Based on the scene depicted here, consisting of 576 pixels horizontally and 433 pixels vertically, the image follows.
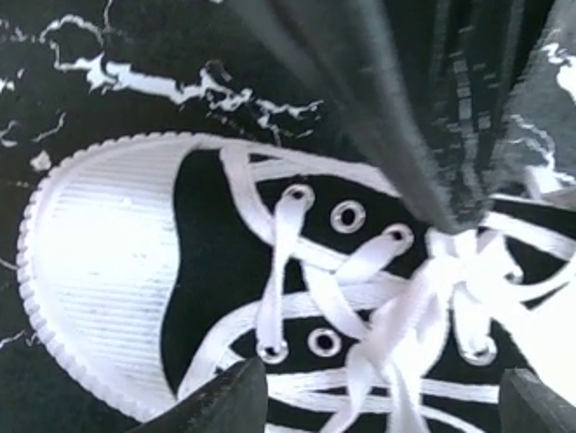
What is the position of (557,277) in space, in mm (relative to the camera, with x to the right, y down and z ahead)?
(64, 14, 154)

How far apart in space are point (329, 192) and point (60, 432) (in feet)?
0.42

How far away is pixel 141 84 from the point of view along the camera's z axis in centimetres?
25.1

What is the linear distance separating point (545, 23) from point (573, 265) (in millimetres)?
62

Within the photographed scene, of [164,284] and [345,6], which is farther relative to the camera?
[164,284]

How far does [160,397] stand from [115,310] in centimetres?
2.8

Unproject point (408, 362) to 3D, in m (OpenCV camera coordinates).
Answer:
(0.029, 0.035, 0.158)

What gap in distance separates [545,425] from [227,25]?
0.19 m

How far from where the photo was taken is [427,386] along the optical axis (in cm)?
17.3

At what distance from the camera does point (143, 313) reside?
0.20 metres

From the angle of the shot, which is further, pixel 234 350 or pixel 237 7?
pixel 234 350

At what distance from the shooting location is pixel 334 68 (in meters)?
0.10

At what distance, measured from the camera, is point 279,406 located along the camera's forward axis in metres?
0.19

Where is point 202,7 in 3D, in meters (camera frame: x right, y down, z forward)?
(-0.028, -0.072, 0.254)

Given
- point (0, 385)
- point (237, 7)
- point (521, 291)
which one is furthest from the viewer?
point (0, 385)

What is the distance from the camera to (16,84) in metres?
0.25

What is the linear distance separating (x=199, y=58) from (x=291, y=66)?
144mm

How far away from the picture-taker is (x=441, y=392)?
17.1cm

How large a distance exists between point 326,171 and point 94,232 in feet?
0.22

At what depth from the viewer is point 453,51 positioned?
11.2cm

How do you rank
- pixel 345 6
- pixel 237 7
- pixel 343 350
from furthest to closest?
1. pixel 343 350
2. pixel 237 7
3. pixel 345 6

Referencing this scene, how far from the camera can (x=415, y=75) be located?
0.11 metres

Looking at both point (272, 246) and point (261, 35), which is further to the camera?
point (272, 246)
